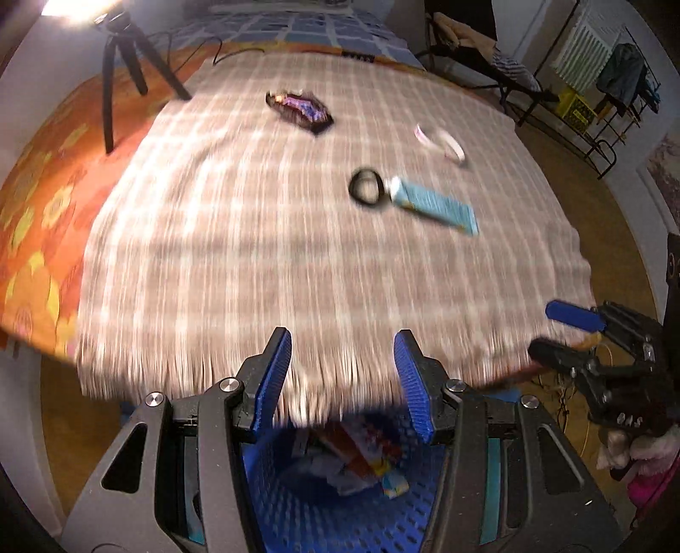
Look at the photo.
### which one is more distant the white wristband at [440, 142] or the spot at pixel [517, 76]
the spot at pixel [517, 76]

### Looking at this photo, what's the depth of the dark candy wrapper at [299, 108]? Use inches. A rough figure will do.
It's 9 inches away.

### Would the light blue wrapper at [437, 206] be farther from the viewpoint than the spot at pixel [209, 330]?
Yes.

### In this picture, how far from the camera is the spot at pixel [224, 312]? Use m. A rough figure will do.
About 0.16 meters.

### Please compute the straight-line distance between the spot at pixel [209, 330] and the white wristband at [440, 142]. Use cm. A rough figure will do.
About 34 centimeters, straight-line.

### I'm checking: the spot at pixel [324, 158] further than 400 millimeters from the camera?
No.

